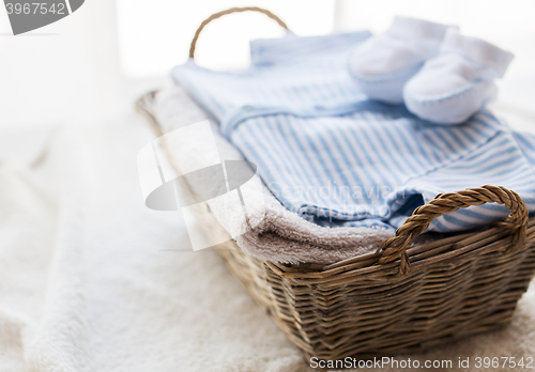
(1) What depth does the camera see the basket handle located at (451, 206) at, in centimeters? A rough figure will do.
Solution: 46 cm
(2) Let's figure out how wide the white baby bootie located at (456, 79) is. I need it in centimeters. A rough figure will do.
Solution: 6 cm
(3) Report the longest visible dimension of the pair of white booties. I need it in centimeters. A rough figure will do.
Solution: 14 cm
